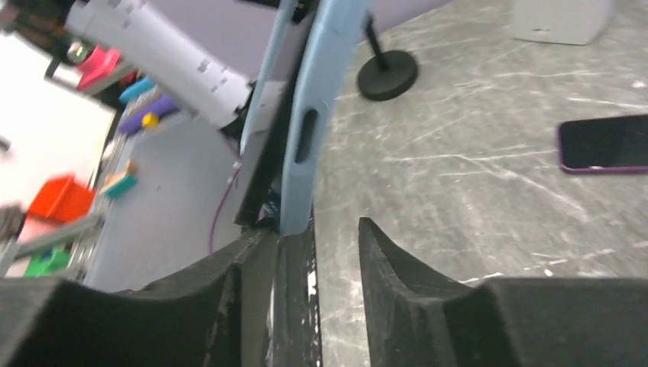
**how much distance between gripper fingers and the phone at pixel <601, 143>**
38.0 cm.

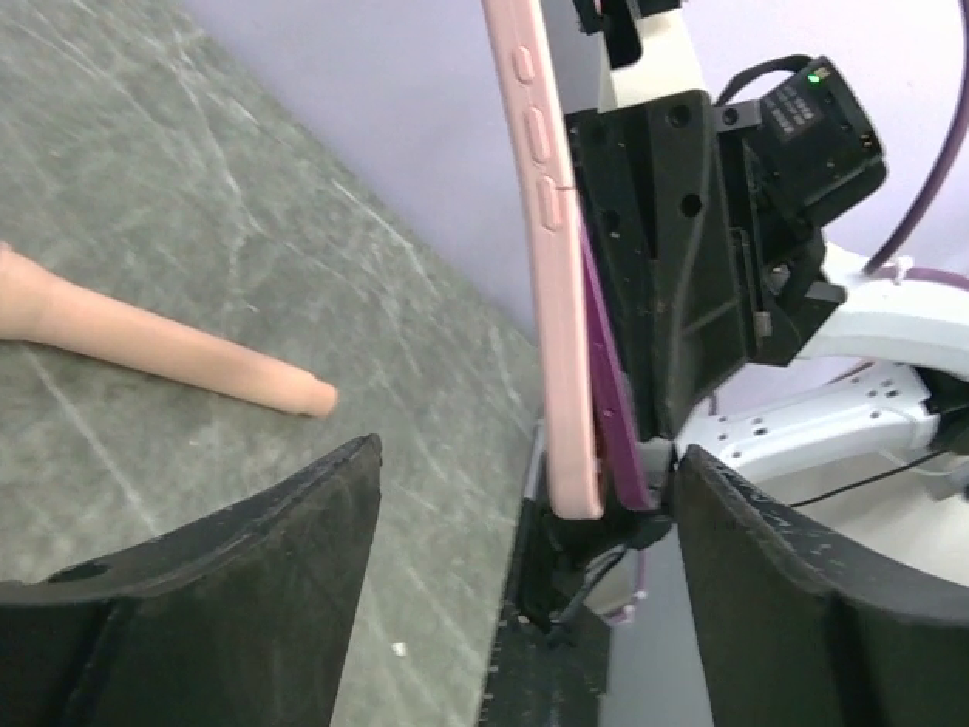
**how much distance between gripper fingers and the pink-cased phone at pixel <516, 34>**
8.9 cm.

